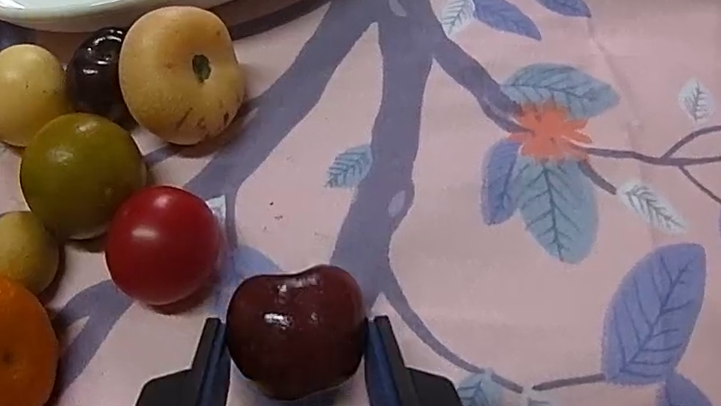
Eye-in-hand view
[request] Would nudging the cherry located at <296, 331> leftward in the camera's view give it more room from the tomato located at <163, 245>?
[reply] no
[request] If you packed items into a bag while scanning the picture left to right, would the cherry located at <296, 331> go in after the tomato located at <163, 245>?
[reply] yes
